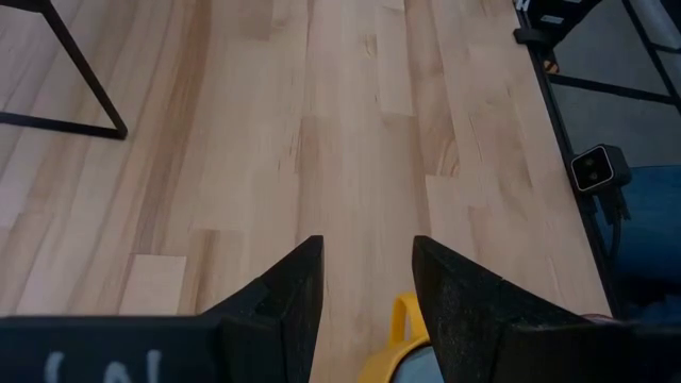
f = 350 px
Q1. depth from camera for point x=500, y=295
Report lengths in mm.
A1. 67

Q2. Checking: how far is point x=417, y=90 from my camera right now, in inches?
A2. 17.2

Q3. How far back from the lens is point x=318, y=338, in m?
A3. 0.293

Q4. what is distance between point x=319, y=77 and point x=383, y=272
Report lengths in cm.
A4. 24.1

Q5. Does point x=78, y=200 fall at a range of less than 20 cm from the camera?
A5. no

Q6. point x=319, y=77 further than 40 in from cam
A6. no

